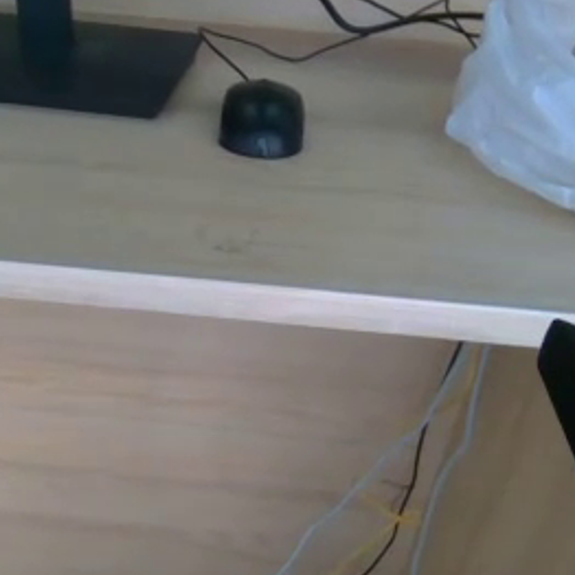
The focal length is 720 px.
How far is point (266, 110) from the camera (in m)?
0.410
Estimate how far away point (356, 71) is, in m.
0.569
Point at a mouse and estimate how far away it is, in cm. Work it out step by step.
Location: (260, 117)
Edges: (222, 119), (303, 119)
Apparent size = 303 - 222 = 81 px
Real size ≈ 4.7 cm
Distance = focal length * real size / apparent size = 720 * 4.7 / 81 = 41.8 cm
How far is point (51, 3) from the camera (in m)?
0.502
